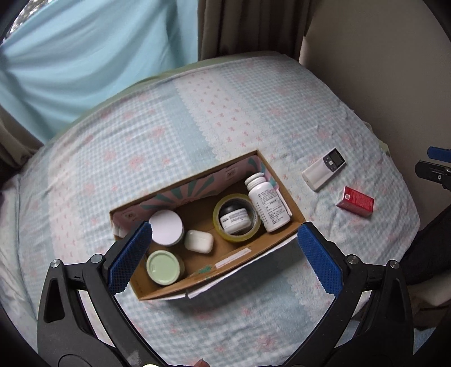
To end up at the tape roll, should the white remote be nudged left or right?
left

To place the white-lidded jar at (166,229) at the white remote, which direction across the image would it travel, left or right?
right

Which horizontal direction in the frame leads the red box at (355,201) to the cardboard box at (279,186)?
left

